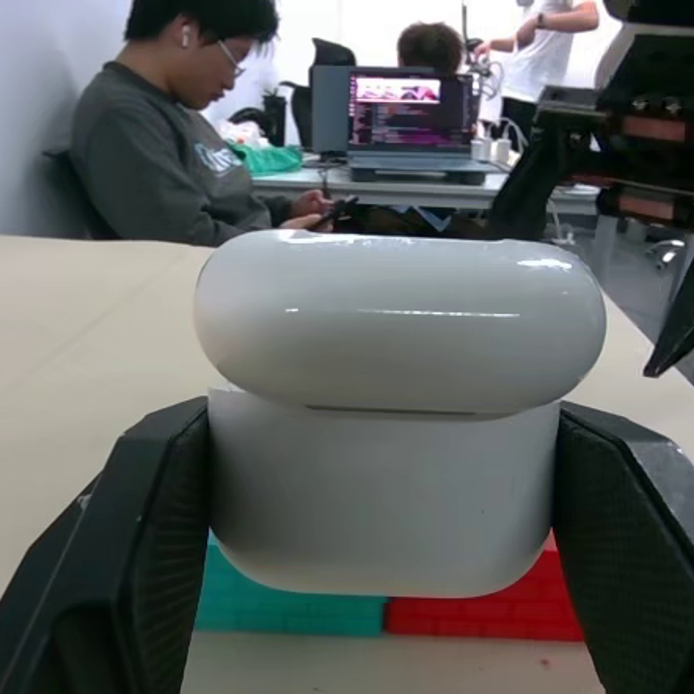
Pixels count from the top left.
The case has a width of 5.0 cm.
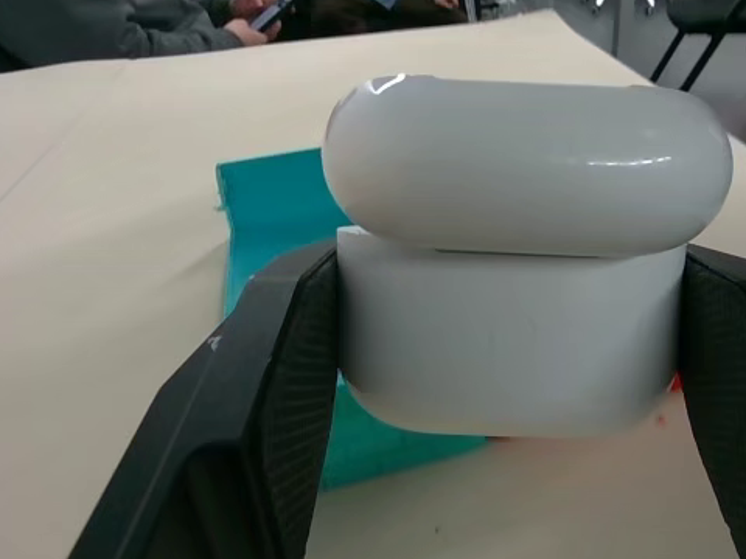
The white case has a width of 5.0 cm.
